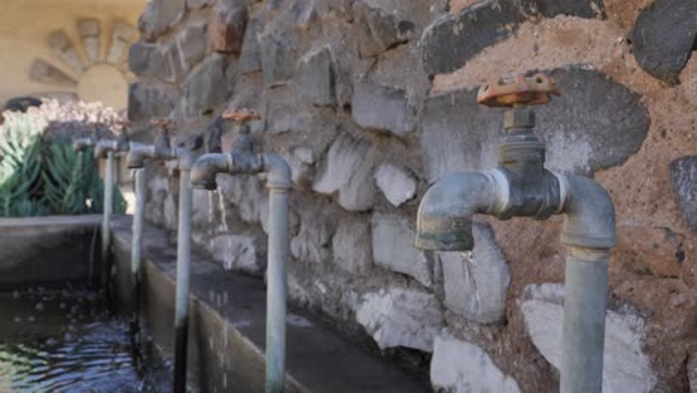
[INFO] the elbow pipe joint at 459,209 camera range: 0.791m
[INFO] the tap handle at 517,91 camera depth: 0.793m
[INFO] more distant: the point at 447,215 or the small stone at 477,279: The small stone at 477,279
[INFO] camera depth of the rough stone block at 556,127: 0.994m
[INFO] depth at the point at 355,176: 1.394m
